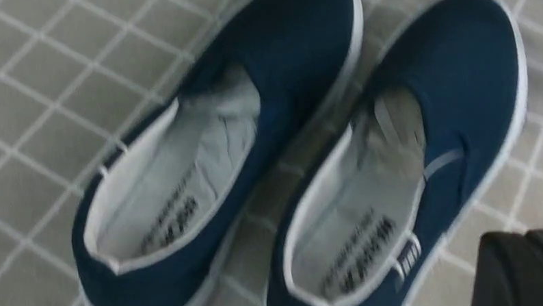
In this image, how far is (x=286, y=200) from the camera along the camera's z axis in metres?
0.38

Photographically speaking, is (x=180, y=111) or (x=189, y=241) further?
(x=180, y=111)

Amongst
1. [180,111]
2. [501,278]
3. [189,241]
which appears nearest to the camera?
[501,278]

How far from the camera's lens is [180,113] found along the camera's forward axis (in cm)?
34.1

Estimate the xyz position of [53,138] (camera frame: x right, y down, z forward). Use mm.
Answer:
(-144, -10, 408)

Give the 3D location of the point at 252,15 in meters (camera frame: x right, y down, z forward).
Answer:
(-0.011, -0.082, 0.368)

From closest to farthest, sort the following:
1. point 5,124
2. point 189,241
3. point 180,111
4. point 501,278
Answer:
point 501,278, point 189,241, point 180,111, point 5,124

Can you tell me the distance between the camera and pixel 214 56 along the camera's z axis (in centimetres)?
34.9

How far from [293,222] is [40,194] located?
0.18m

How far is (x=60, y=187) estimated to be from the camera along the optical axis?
39.0 cm

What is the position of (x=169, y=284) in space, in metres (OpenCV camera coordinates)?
(-0.047, 0.060, 0.287)

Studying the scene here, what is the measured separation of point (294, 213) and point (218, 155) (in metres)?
0.07

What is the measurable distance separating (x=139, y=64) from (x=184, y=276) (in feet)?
0.65

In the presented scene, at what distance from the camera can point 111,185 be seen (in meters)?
0.31

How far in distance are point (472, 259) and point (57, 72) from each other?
0.30 m

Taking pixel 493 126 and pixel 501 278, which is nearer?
pixel 501 278

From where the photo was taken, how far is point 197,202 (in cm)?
34.7

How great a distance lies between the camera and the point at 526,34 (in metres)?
0.46

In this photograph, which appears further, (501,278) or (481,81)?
(481,81)

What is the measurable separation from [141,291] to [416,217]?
0.442ft

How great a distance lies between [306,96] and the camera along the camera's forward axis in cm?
35.4

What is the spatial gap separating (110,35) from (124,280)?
9.16 inches

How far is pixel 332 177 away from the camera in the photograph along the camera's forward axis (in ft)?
1.06
